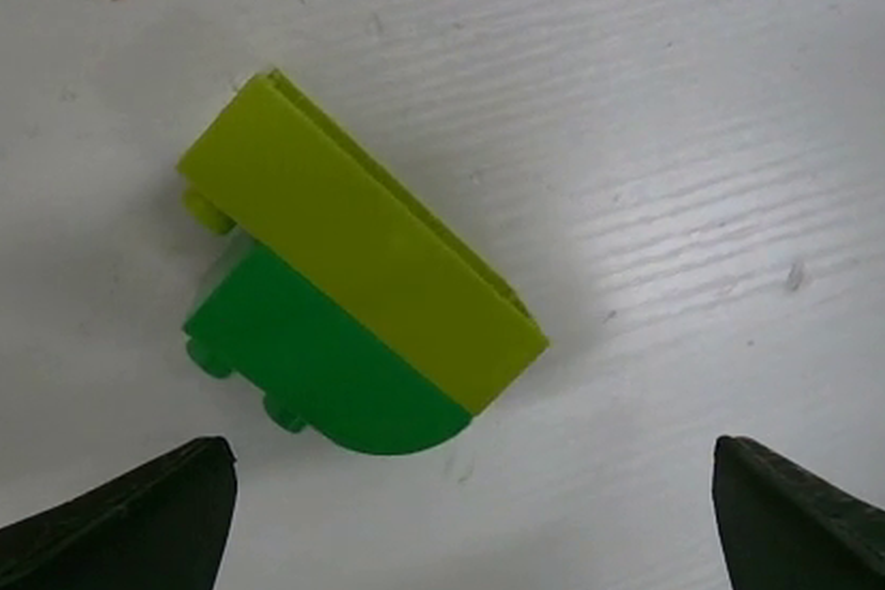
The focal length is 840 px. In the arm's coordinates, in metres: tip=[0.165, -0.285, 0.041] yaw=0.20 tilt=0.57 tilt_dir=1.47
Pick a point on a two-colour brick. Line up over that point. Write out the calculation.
Two-colour brick: pixel (355, 268)
Spot straight below the gripper: (467, 455)
Offset right in the image: about -0.017 m
Offset up in the image: about 0.035 m
Image right, in the arm's axes = (cos(yaw), sin(yaw)) = (cos(0.20), sin(0.20)) = (0.980, 0.199)
Image up, in the arm's axes = (-sin(yaw), cos(yaw)) = (-0.199, 0.980)
Move = offset right * image right + offset up * image up = -0.017 * (0.980, 0.199) + 0.035 * (-0.199, 0.980) = (-0.024, 0.031) m
Goal = tip + move = (0.165, -0.285) + (-0.024, 0.031) = (0.141, -0.254) m
Length of the move = sqrt((-0.024)^2 + 0.031^2) = 0.039 m
Lined up before moving (within 0.02 m)? 0.039 >= 0.02, so no
